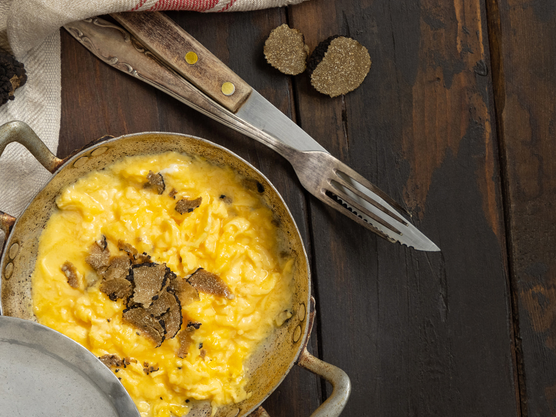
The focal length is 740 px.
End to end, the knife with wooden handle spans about 211 millimeters.
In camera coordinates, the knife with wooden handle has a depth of 375 millimeters.
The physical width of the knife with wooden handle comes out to 22 millimeters.
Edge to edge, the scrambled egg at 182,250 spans 118 millimeters.
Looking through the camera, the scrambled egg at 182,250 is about 369 millimeters away.
